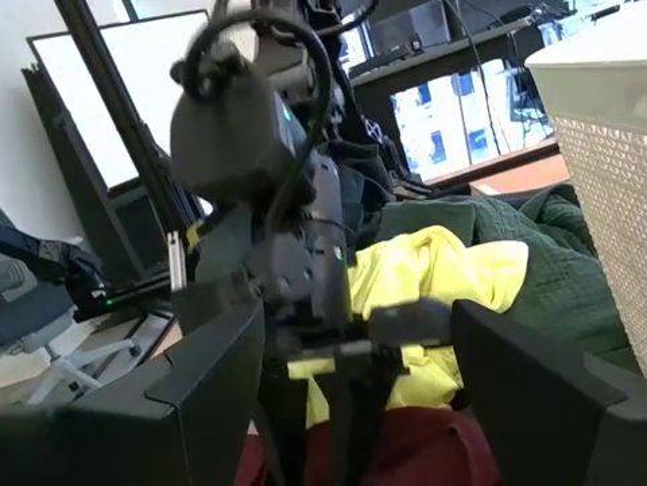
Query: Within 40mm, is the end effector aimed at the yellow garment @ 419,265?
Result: no
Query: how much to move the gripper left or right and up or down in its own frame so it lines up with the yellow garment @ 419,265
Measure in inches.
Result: 2.5in right and 3.1in down
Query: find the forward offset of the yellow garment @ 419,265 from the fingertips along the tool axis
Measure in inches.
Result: 8.7in
